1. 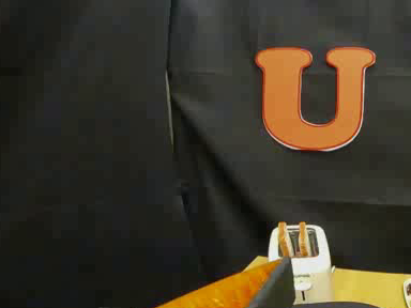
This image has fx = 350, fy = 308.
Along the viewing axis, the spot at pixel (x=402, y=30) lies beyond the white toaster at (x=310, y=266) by 9 centimetres.
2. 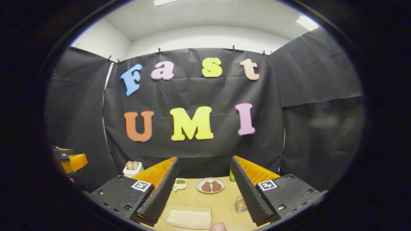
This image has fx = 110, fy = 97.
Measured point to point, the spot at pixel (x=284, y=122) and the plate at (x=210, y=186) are 96 centimetres apart.
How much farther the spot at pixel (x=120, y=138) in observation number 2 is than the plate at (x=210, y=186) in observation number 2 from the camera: 17 centimetres.
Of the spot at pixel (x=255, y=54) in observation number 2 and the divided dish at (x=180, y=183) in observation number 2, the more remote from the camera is the spot at pixel (x=255, y=54) in observation number 2.
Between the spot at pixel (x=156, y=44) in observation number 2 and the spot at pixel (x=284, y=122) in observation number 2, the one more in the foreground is the spot at pixel (x=284, y=122) in observation number 2.
